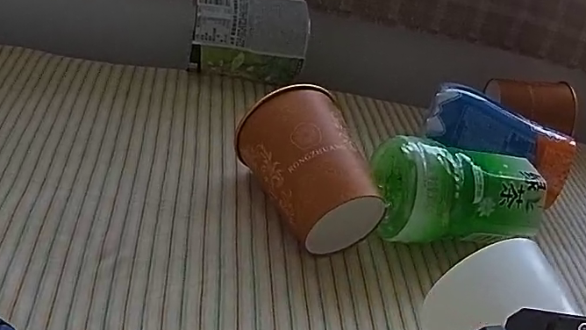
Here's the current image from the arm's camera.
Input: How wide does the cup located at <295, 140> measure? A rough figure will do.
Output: approximately 6 cm
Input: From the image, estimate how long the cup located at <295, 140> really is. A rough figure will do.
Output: approximately 10 cm
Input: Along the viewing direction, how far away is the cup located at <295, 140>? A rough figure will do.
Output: approximately 30 cm
